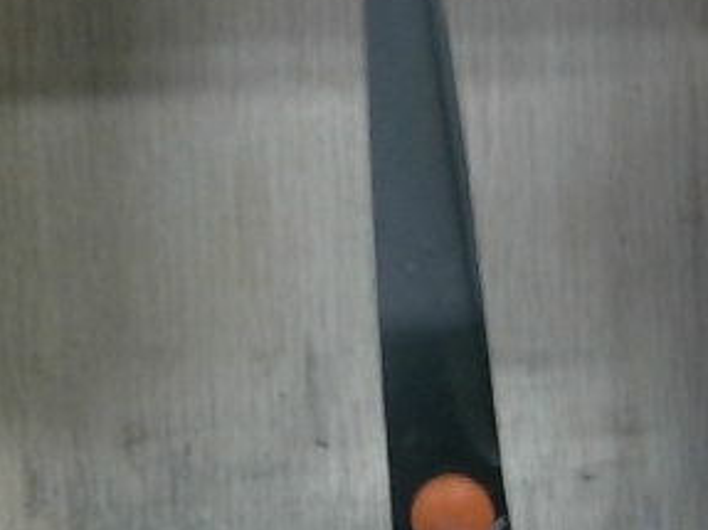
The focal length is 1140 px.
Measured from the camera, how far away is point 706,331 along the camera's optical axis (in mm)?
210

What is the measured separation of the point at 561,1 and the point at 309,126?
0.05 m

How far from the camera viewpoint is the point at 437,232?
14.1 centimetres

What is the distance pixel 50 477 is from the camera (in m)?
0.20

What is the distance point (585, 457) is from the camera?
210 millimetres

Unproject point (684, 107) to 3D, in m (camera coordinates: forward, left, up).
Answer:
(0.208, -0.060, 0.029)

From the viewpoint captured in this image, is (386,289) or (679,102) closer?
(386,289)

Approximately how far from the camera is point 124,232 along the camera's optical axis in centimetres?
20.2

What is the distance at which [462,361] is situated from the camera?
0.14 metres

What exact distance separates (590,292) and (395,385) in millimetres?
76

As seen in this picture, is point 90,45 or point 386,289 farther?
point 90,45

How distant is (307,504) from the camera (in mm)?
206

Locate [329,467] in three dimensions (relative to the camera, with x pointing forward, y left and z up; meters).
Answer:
(0.206, 0.004, -0.037)

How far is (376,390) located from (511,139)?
5.2 cm

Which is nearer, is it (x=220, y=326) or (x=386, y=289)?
(x=386, y=289)

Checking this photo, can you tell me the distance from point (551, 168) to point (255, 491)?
79 millimetres

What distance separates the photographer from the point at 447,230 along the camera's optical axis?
0.14 metres

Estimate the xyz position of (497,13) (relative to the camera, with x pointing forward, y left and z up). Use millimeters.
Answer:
(205, -26, 45)

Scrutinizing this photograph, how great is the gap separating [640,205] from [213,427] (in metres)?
0.09

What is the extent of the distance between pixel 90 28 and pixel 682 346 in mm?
121

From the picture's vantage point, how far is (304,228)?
0.20 m
